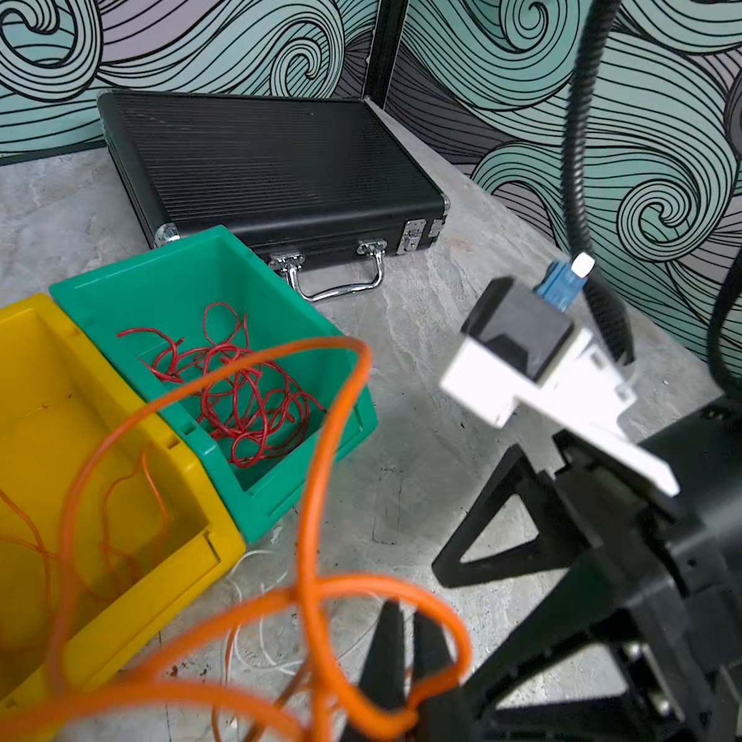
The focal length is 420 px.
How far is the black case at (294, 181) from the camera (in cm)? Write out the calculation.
Physical span ≈ 30.3 cm
Endpoints: (120, 174), (438, 188)
Apparent span = √((438 − 120)² + (188 − 174)²) = 318 px
Depth = focal length × physical span ÷ apparent span = 420 × 30.3 ÷ 318 = 40.0 cm
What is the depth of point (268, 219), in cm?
35.9
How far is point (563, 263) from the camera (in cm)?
15.3
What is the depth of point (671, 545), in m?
0.126
